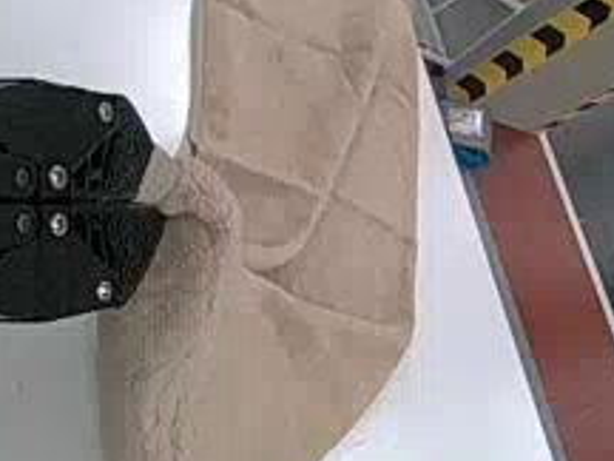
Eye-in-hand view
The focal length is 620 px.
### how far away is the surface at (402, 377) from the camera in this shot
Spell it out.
fifty-two centimetres

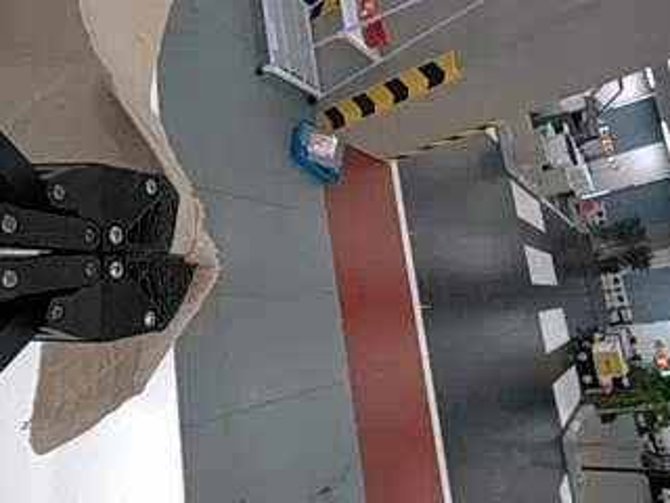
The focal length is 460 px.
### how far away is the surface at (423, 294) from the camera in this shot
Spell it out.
three hundred fourteen centimetres

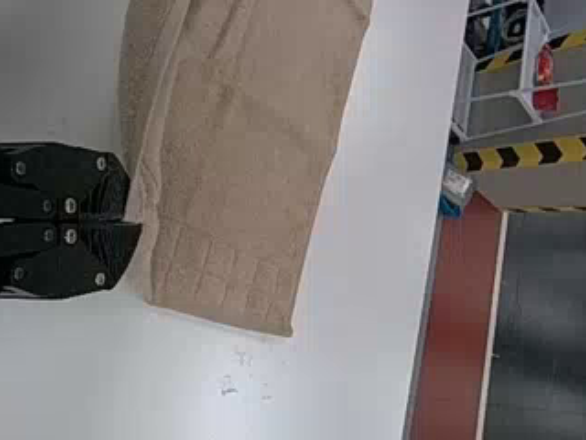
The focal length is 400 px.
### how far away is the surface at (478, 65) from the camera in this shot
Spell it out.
two hundred forty-nine centimetres

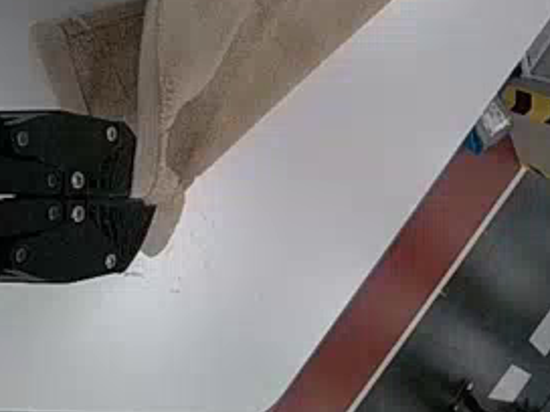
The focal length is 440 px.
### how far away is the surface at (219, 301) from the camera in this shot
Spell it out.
forty-four centimetres

